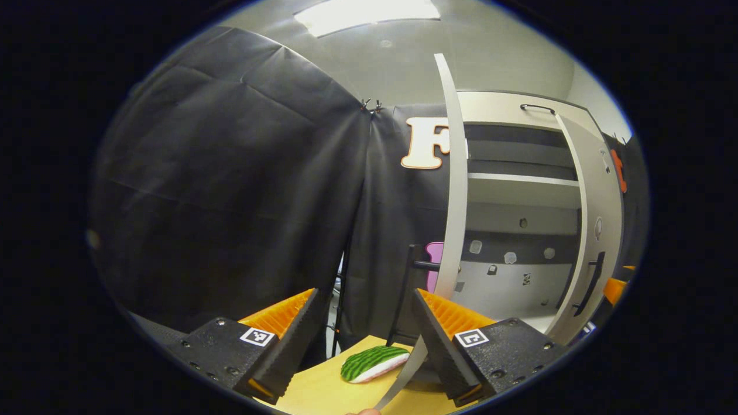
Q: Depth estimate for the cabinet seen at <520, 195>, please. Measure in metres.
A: Roughly 0.407 metres.
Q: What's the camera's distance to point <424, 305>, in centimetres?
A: I'd say 10.9 centimetres.
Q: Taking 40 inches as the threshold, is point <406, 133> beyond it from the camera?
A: no
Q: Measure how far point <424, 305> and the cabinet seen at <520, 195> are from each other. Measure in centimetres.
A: The distance is about 51.0 centimetres.
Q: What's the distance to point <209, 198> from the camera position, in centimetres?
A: Depth: 29.1 centimetres.
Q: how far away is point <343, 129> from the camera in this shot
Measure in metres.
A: Roughly 0.713 metres.
